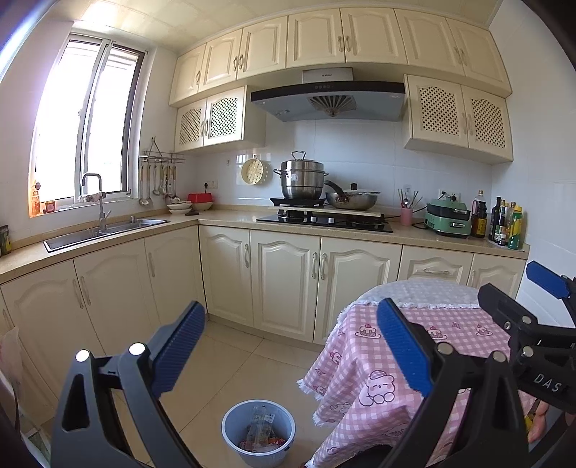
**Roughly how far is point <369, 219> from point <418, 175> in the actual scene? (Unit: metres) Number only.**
0.54

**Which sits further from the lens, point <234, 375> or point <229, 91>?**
point <229, 91>

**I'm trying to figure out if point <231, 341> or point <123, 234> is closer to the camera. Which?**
point <123, 234>

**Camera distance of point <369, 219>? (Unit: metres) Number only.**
1.27

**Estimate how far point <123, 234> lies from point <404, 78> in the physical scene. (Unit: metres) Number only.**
1.80

